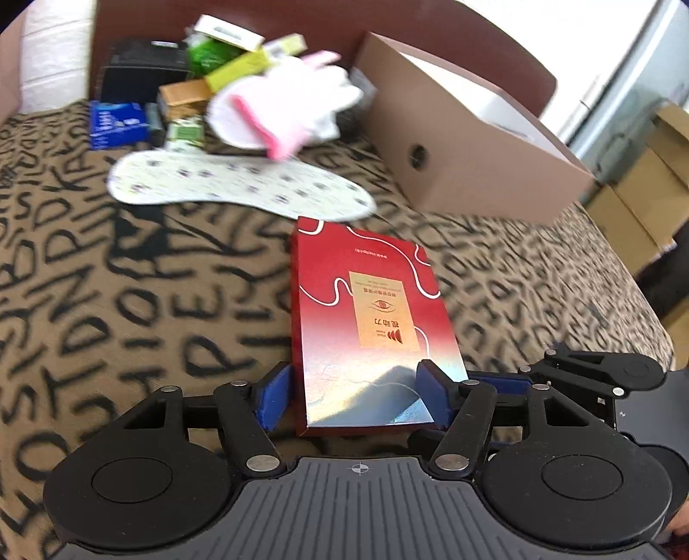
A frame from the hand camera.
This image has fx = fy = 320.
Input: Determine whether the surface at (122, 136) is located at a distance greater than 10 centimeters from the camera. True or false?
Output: True.
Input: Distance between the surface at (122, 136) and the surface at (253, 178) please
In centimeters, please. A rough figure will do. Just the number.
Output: 14
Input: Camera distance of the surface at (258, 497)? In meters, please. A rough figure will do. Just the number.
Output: 0.05
